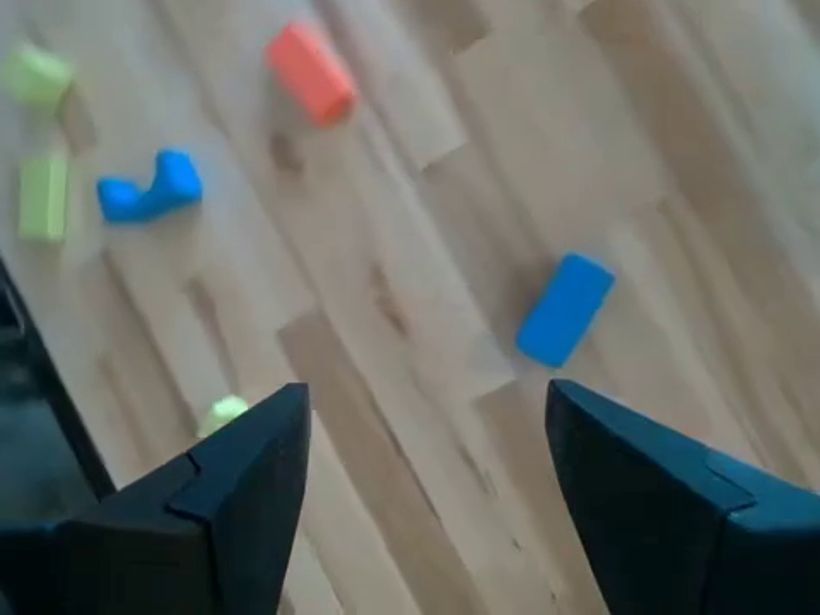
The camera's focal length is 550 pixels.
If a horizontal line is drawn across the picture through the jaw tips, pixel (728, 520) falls below it.
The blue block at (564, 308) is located 227mm from the end effector's fingertips.
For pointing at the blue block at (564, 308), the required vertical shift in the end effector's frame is down.
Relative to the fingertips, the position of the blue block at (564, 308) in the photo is higher.
